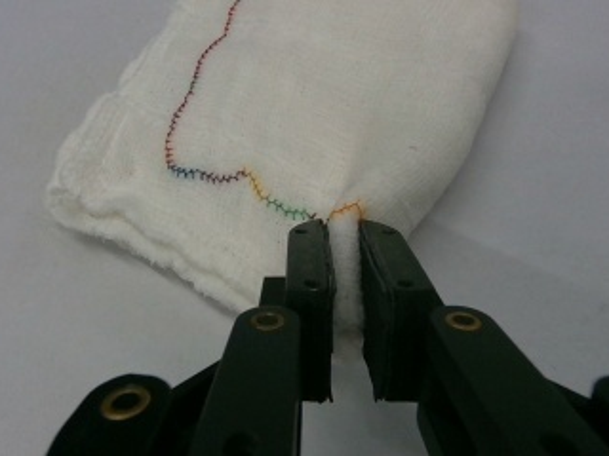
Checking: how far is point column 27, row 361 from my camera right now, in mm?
135

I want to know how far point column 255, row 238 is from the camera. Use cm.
10.7

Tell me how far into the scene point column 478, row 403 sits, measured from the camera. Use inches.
2.0

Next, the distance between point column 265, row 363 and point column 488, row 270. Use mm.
84

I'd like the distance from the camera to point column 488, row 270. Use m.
0.118

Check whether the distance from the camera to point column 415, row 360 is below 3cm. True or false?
False.

